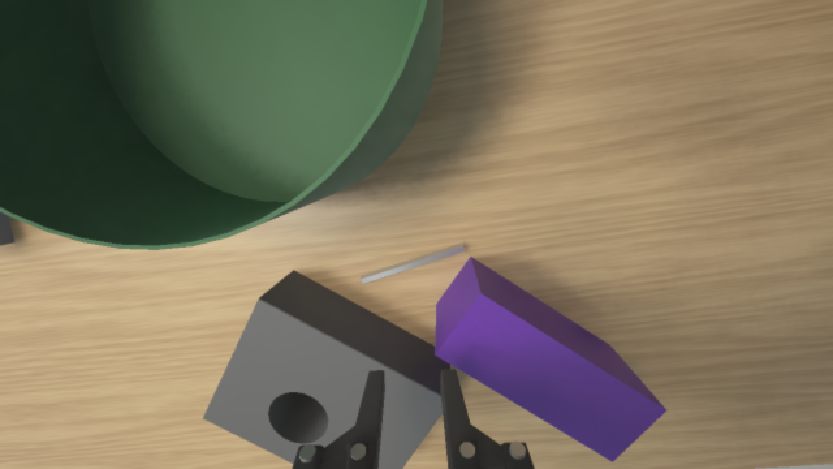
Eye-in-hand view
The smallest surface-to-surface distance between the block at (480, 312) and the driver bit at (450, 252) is 5 millimeters.
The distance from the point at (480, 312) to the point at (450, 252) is 50 millimeters.
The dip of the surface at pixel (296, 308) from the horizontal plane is 90°.
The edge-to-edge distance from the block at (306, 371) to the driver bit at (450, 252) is 15 millimeters.
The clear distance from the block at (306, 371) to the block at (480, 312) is 25 millimeters.
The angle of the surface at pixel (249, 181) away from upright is 90°.
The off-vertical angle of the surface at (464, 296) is 0°.
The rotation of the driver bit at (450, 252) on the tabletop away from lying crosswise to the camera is 20°.
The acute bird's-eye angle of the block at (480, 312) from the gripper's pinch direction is 32°.
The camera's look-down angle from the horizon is 75°.
